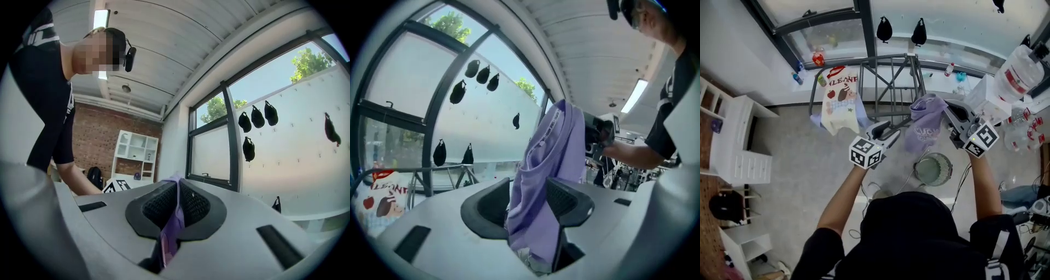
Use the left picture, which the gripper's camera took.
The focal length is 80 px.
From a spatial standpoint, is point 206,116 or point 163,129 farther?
point 163,129

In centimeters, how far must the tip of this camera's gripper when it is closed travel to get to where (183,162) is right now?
147.1

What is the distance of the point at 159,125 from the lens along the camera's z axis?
104.43 inches

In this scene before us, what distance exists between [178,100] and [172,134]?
0.83 meters

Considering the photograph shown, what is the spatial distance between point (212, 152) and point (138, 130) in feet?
6.84

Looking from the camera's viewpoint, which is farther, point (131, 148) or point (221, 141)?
point (131, 148)

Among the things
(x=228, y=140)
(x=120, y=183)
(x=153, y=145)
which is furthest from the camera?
(x=153, y=145)

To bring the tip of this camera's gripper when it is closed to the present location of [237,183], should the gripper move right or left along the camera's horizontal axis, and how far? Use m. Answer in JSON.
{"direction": "right", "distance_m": 0.597}

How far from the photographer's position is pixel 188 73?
1345 mm

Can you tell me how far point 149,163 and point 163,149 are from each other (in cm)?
54.4

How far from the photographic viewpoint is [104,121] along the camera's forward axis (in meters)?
1.81

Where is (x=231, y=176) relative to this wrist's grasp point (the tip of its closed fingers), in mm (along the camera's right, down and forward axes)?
(558, 354, 658)

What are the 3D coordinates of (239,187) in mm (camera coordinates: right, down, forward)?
(628, 505, 682)

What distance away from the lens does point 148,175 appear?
203.3 cm

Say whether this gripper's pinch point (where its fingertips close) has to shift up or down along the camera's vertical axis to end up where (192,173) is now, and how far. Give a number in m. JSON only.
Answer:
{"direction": "down", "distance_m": 0.567}

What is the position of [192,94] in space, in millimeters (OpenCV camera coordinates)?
(241, -884, 1497)

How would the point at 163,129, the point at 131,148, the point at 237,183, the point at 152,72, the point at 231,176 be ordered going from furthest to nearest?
1. the point at 163,129
2. the point at 131,148
3. the point at 152,72
4. the point at 231,176
5. the point at 237,183

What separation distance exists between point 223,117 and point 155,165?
6.898 feet

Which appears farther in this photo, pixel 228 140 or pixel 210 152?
pixel 210 152

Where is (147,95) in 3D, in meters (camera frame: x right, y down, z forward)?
(-0.875, -1.161, 1.947)

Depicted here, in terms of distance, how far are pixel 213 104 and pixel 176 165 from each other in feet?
4.19

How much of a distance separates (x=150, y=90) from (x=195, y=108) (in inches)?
46.06

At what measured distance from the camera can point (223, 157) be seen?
3.209ft

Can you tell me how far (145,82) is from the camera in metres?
1.55

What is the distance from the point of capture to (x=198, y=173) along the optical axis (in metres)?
1.30

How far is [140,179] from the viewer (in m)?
1.82

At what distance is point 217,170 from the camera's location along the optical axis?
1.00 m
